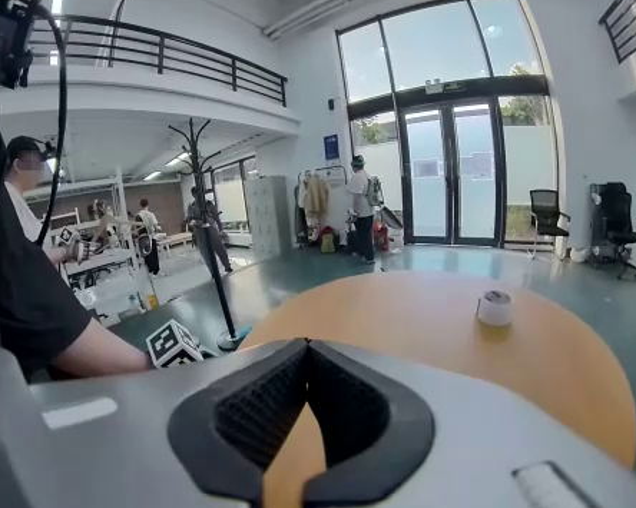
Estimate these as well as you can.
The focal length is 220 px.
In this image, the depth of pixel (x=345, y=67) is roughly 3.2 m.
Relative to the camera, pixel (x=353, y=235) sits at a depth of 3.5 m.
In the depth comparison of pixel (x=331, y=201) and pixel (x=231, y=334), the closer one is pixel (x=231, y=334).
Seen from the camera, of pixel (x=169, y=162) and pixel (x=249, y=47) the further one is pixel (x=169, y=162).
